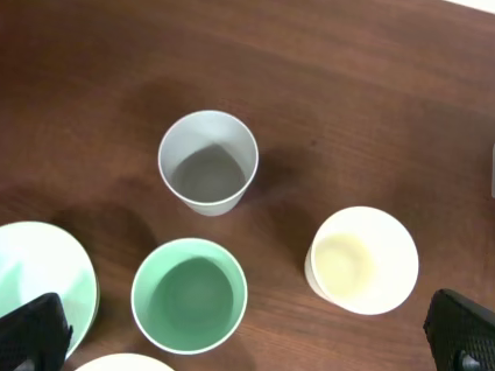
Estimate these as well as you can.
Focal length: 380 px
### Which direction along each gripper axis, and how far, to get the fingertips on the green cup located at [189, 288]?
5.5cm to the left, 16.2cm down, 18.6cm forward

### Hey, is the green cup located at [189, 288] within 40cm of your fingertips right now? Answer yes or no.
yes

